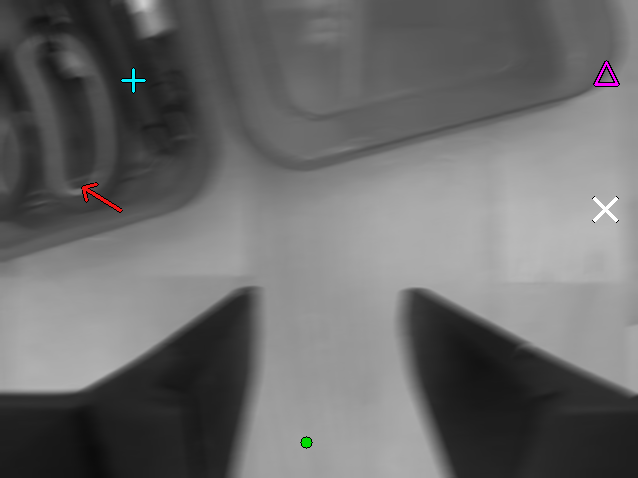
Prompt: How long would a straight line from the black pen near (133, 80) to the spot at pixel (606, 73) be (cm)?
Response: 17.0

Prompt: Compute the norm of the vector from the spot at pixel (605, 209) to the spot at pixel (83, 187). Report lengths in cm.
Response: 18.8

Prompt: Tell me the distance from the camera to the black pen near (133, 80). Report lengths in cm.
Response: 14.5

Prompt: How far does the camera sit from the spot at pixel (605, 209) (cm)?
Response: 16.6

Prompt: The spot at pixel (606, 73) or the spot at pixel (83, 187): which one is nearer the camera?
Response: spot at pixel (83, 187)

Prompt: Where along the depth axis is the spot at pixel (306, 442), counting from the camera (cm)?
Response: 15.7

